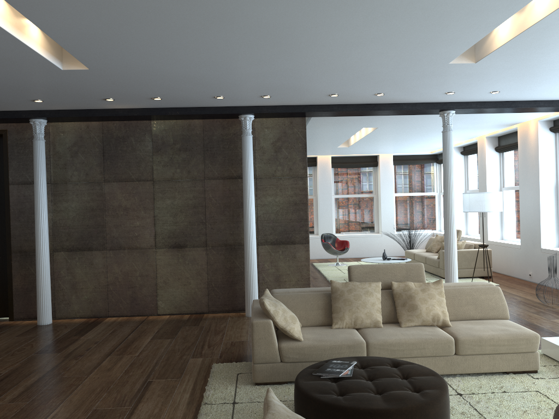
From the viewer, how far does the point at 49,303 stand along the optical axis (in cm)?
687

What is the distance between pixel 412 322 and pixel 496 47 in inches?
107

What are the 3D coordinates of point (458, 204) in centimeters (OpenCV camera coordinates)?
(471, -14, 1272)

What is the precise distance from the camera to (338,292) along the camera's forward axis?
15.6 feet

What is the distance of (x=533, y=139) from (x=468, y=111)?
2.66 m

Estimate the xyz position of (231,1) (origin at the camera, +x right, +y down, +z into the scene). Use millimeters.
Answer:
(-329, -1435, 3336)

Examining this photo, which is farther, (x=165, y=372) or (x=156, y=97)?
(x=156, y=97)

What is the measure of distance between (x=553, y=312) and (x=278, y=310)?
178 inches

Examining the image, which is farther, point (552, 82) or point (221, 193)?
point (221, 193)

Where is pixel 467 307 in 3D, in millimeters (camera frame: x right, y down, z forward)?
(1874, 976, 4824)

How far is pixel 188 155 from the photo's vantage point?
283 inches

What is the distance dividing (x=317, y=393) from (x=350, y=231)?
37.7 ft

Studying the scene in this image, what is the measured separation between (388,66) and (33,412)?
178 inches

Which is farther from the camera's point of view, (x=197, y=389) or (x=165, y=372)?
(x=165, y=372)

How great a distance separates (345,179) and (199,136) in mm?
7953

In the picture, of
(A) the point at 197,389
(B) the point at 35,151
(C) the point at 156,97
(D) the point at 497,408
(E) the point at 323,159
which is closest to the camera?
(D) the point at 497,408

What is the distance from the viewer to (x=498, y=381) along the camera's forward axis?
163 inches

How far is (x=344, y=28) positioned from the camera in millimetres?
3901

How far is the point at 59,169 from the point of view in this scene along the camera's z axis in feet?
23.3

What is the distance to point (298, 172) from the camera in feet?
23.8

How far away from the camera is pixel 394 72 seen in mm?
5263

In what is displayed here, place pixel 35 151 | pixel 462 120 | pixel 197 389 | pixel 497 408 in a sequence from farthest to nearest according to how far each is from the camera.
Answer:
pixel 462 120, pixel 35 151, pixel 197 389, pixel 497 408

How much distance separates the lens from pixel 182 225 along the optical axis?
719cm
